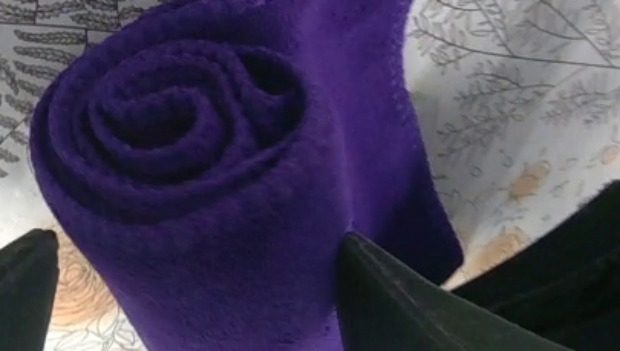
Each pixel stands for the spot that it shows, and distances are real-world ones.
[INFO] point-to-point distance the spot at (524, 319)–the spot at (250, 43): 11.9 centimeters
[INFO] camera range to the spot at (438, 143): 23.5 centimeters
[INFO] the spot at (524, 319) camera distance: 20.1 centimeters
